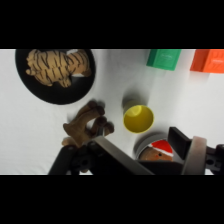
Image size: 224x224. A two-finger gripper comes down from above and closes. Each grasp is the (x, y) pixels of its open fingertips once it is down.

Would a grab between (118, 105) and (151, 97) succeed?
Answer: No

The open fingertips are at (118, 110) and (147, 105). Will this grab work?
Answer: Yes

